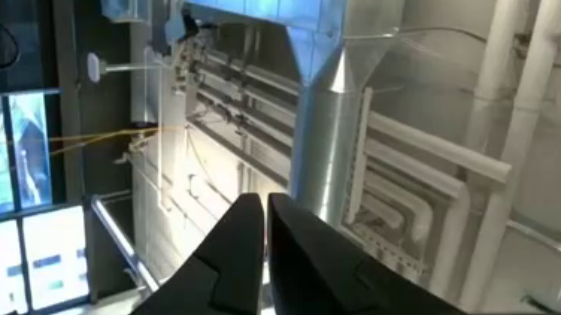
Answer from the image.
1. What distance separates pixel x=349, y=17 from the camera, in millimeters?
1765 millimeters
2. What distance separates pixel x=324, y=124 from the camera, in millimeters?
1911 millimeters
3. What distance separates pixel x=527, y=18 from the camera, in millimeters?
1665 millimeters
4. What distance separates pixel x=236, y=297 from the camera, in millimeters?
63 millimeters
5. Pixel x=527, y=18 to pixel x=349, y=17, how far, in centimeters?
57.3 centimeters
